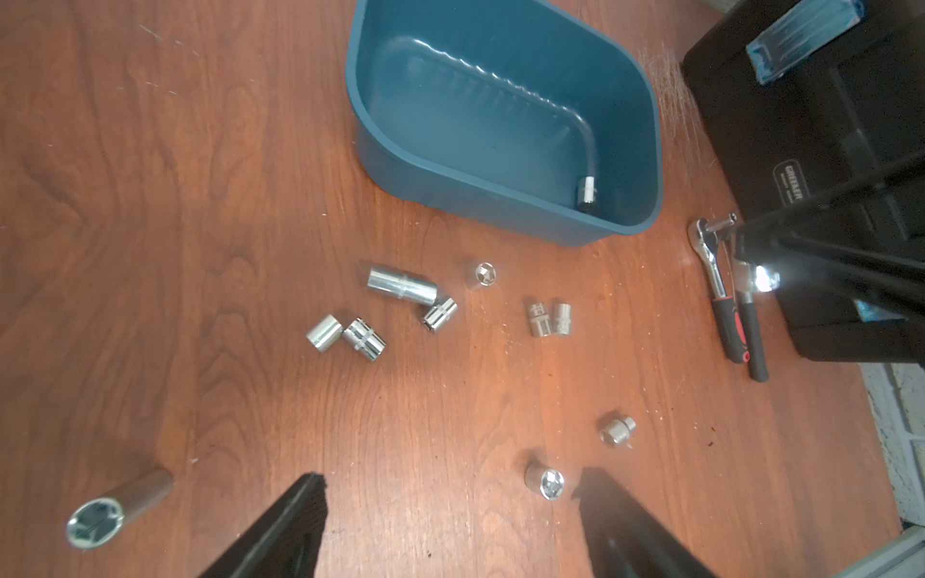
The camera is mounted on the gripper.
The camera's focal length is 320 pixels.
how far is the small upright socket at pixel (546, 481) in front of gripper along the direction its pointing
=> About 8.9 cm.
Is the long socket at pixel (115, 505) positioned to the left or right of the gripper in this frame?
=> For the long socket at pixel (115, 505), it's left.
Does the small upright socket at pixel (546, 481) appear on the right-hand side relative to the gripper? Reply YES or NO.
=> YES
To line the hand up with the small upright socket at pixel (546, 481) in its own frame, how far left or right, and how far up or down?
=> Move the gripper 6.5 cm to the right and 13.2 cm down.
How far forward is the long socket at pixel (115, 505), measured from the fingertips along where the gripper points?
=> 2.0 cm from the fingertips.
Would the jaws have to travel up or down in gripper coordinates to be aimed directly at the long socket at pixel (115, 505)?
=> For pointing at the long socket at pixel (115, 505), the required vertical shift in the gripper's own frame is down.
